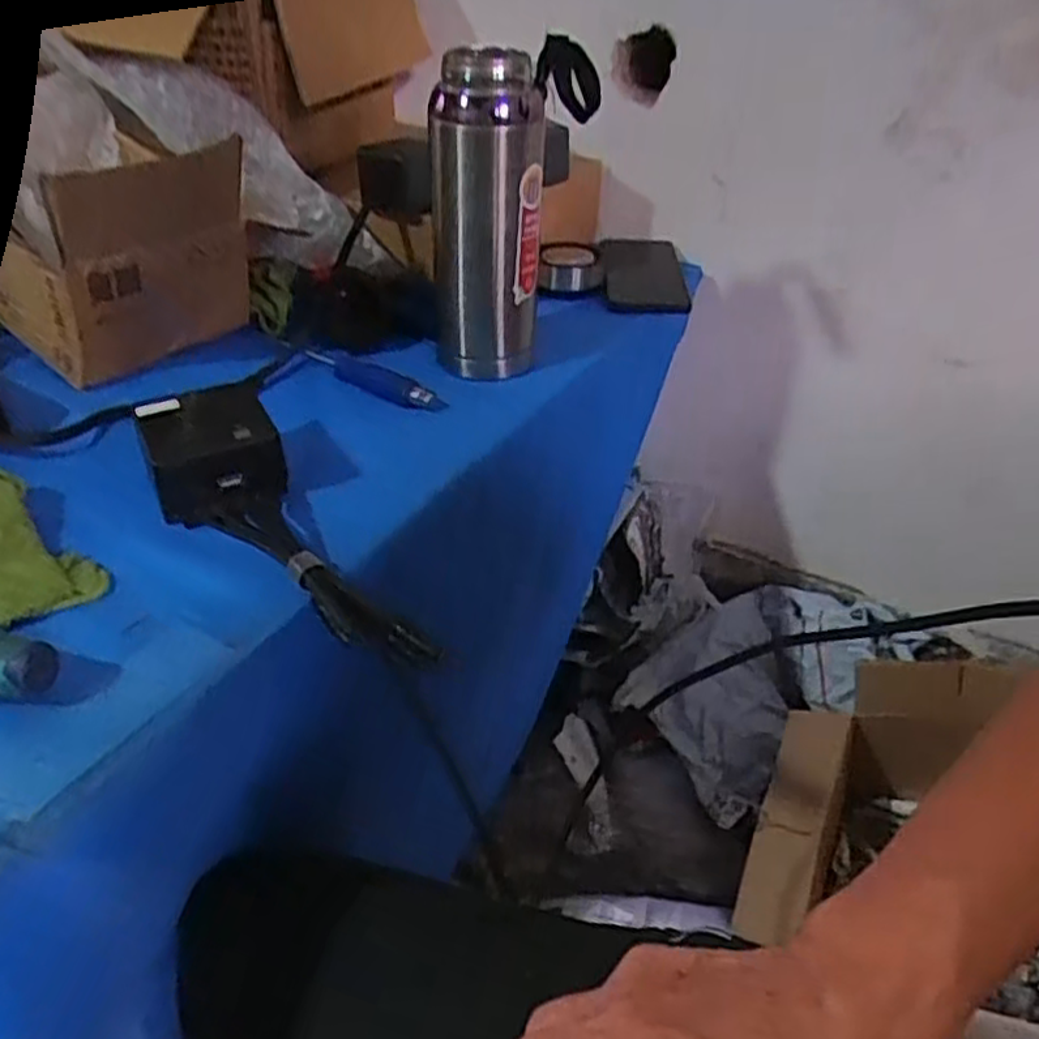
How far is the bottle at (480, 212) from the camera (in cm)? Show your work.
Opposite edges: (487, 47), (487, 380)
True span ≈ 24.6 cm
Apparent span = 380 − 47 = 333 px
Focal length ≈ 840 px
Distance from the camera = focal length × true span / apparent span = 840 × 24.6 / 333 = 62.1 cm
